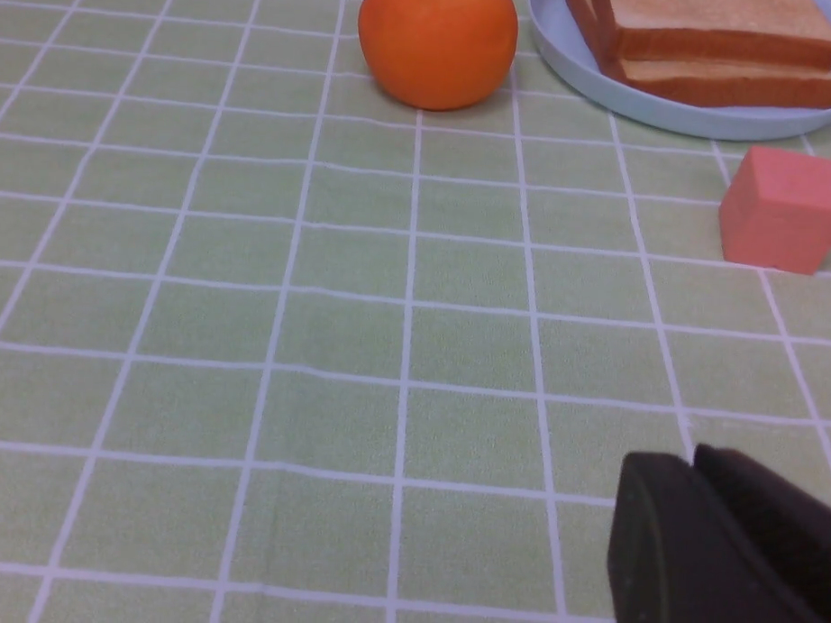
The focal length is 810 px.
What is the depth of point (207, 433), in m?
0.26
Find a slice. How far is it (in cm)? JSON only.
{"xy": [716, 17], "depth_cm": 41.1}
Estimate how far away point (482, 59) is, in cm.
37.4
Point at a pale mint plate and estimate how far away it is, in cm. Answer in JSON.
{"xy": [728, 123], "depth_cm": 38.7}
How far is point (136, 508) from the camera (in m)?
0.24
